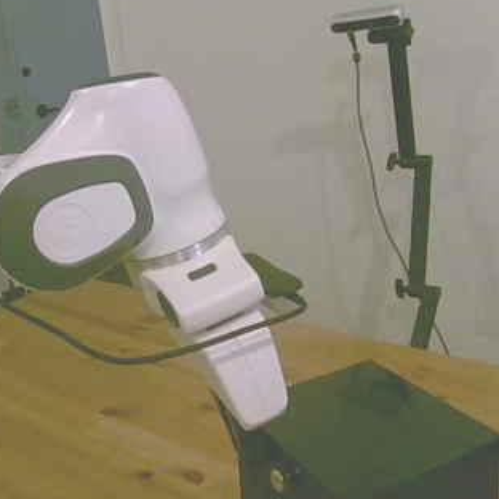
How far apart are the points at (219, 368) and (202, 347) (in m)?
0.018
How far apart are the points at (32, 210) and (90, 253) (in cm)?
4.7
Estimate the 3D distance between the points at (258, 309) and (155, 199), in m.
0.104
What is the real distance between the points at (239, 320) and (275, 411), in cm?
6.6
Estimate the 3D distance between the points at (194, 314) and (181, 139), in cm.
12.3
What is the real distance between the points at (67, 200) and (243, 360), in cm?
15.7
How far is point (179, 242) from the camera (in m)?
0.451
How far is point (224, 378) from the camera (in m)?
0.415
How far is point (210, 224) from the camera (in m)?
0.461
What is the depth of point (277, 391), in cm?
42.3
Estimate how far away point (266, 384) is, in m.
0.421
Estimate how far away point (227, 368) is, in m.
0.415
